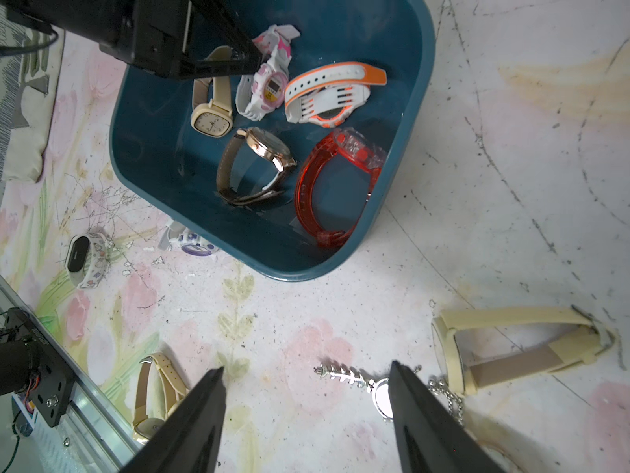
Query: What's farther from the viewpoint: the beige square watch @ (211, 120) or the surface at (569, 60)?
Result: The beige square watch @ (211, 120).
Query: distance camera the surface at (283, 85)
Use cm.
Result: 21.7 centimetres.
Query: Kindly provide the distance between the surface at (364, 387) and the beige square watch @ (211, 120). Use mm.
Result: 236 millimetres.
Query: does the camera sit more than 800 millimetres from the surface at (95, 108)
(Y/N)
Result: N.
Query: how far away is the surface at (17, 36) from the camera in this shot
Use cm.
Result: 44.8 centimetres.
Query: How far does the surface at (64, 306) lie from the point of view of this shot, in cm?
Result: 35.5 centimetres.
